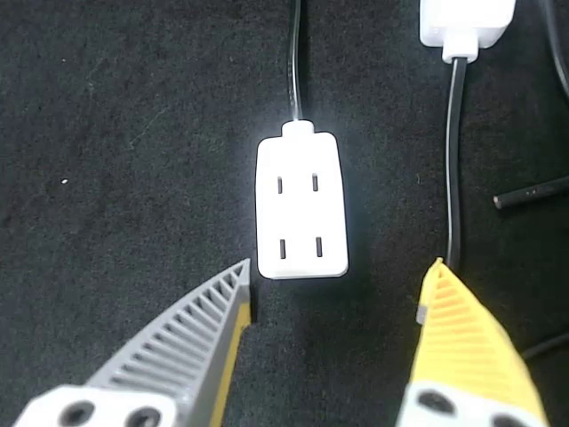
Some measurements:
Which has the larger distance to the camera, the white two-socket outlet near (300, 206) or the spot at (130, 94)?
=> The spot at (130, 94).
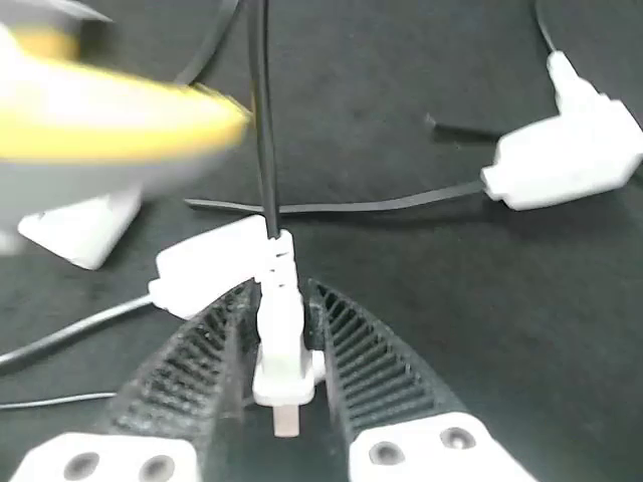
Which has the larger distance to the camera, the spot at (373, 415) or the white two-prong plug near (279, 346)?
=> The white two-prong plug near (279, 346).
